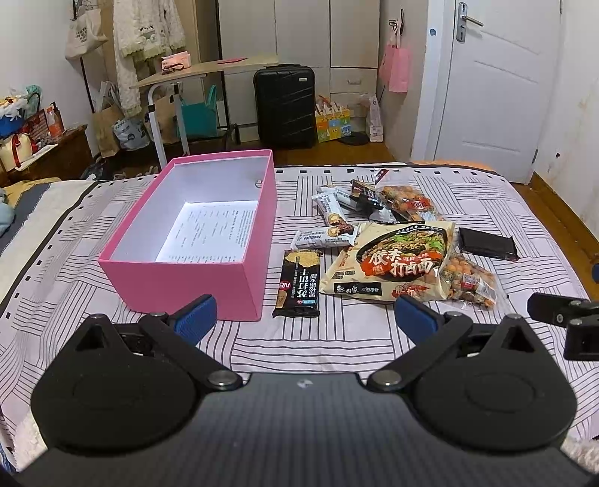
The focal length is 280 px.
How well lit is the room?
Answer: Bright and evenly lit
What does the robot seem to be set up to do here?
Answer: It seems to be about to pack the packaged snacks into a box.
What depth would a depth sensor at the camera report for the bed at [337, 345]?
Answer: Approximately 31 centimeters.
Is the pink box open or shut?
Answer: The pink box is open, with no lid on it.
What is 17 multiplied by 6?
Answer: 102
Distance of the big noodle packet at [397, 262] from the lens?
Answer: Approximately 32 centimeters.
